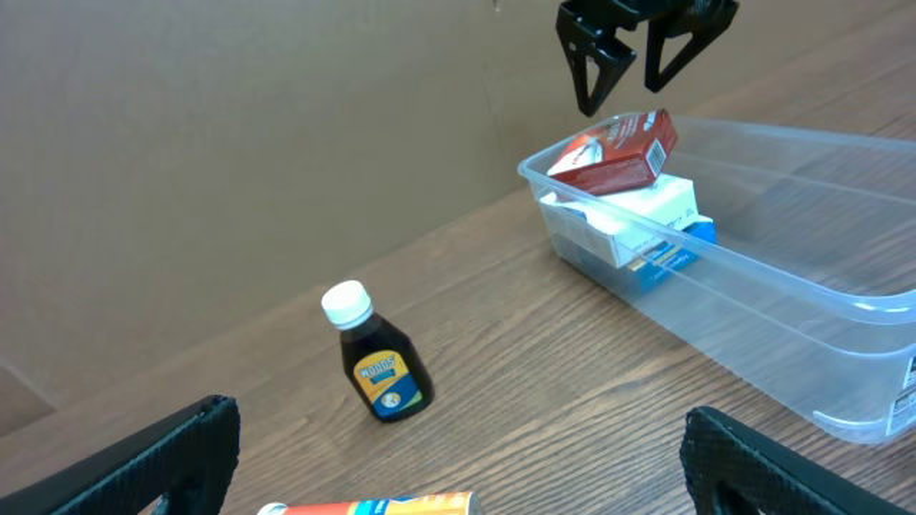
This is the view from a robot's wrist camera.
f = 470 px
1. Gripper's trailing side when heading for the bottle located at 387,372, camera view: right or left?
Right
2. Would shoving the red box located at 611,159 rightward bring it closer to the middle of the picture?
No
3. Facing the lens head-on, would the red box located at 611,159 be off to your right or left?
Left
